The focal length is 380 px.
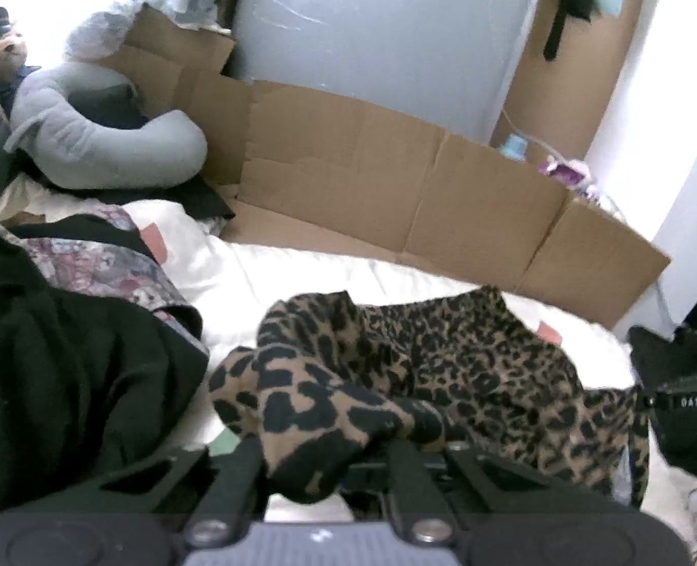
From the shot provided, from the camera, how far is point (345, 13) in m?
0.452

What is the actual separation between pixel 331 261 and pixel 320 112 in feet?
0.753

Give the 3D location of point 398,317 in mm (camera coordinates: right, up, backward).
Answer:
(56, -38, -415)

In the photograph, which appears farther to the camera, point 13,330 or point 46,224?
point 46,224

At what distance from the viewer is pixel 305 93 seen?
507mm

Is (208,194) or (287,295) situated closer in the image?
(287,295)

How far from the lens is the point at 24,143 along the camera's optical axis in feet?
0.965

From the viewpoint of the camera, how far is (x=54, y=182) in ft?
1.138

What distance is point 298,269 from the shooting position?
1.536 ft

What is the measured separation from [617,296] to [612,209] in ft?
0.498

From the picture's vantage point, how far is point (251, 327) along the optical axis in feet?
1.233

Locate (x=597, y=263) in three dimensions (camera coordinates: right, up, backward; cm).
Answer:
(40.8, 4.4, -52.0)

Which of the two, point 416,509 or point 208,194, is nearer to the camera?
point 416,509

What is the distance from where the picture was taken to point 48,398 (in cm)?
17.7

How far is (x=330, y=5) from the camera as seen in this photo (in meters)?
0.447

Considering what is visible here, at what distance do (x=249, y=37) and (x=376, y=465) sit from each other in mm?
615

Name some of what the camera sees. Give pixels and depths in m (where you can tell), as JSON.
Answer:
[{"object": "white sheet", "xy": [325, 277], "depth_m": 0.468}, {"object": "leopard skirt", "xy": [467, 364], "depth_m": 0.380}, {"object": "grey U-shaped pillow", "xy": [105, 144], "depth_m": 0.352}, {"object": "small teddy bear", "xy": [6, 47]}]

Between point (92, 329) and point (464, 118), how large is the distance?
1.841 ft
